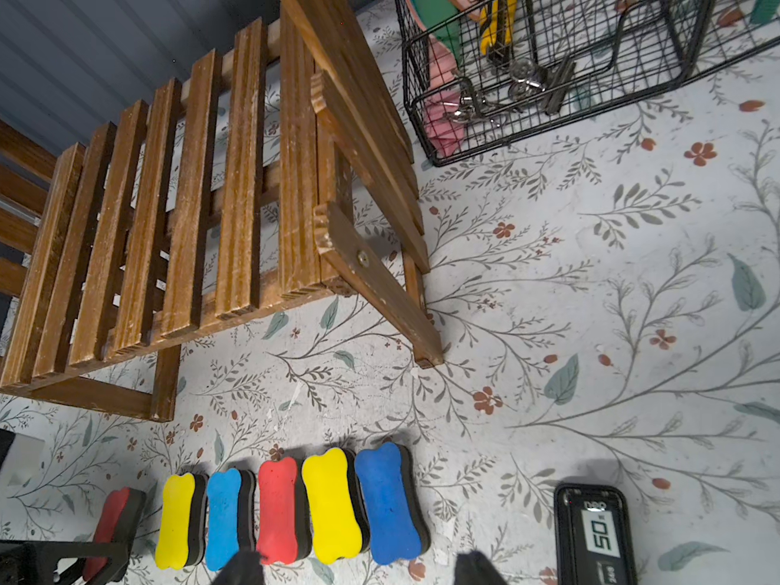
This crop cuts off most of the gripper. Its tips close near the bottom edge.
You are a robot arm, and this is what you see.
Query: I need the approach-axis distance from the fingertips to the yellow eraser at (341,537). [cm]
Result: 12.9 cm along the approach axis.
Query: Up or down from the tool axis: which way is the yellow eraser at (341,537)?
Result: Go down.
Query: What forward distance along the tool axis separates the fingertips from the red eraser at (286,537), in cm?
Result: Around 14.2 cm forward.
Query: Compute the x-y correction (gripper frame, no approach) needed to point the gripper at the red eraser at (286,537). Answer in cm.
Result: To center the red eraser at (286,537) on the tool axis, the gripper moves 5.7 cm to the left and 16.3 cm down.
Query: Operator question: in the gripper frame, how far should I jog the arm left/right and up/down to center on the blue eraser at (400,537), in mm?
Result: Move the gripper 24 mm to the right and 131 mm down.
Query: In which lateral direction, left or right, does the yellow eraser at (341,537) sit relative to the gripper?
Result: Left, judging by the image.
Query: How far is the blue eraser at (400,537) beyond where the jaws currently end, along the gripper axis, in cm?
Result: 11.6 cm.
